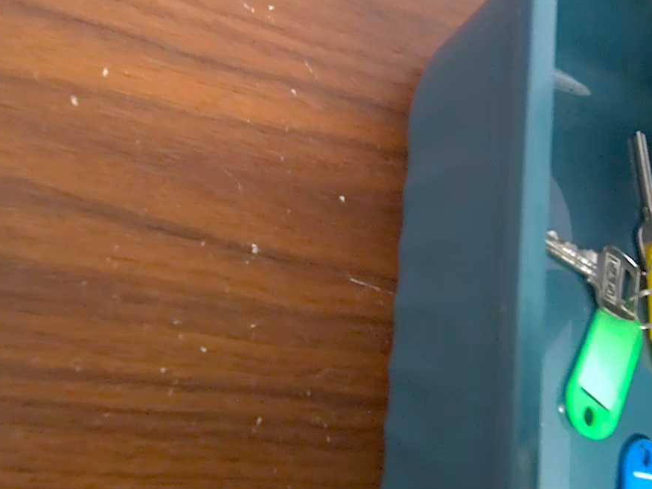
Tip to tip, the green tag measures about 4.1 cm.
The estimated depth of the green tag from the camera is 16.9 cm.
